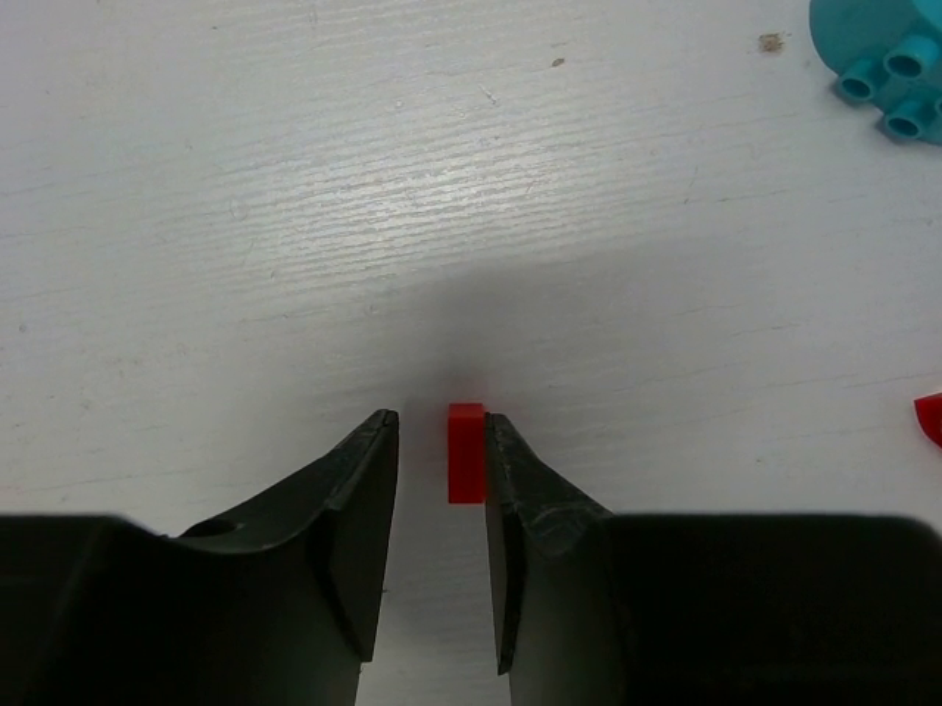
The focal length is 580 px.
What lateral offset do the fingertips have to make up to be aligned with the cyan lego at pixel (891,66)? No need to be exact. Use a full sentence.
Measured left/right from the fingertips, the cyan lego at pixel (891,66) sits 0.10 metres right.

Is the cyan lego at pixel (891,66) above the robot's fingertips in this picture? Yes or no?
Yes.

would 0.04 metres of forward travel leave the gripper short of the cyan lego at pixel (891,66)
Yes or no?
Yes

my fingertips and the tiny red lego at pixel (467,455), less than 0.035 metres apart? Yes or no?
Yes

